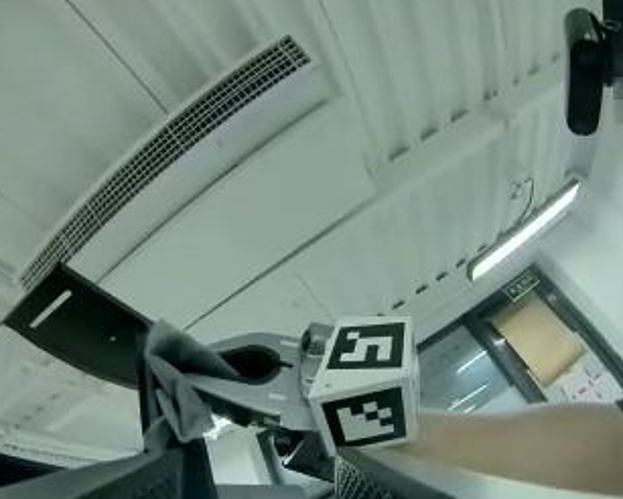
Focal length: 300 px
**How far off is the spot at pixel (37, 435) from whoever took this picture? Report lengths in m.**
It's 1.593m away.

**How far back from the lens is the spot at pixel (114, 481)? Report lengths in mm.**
I'd say 48mm.

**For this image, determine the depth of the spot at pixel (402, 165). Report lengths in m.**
It's roughly 1.728m from the lens.

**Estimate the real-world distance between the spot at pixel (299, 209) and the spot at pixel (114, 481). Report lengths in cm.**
Somewhere around 127.2cm.

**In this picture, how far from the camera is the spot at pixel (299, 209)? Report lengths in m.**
Around 1.301m.

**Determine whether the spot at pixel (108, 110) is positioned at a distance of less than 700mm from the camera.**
No.

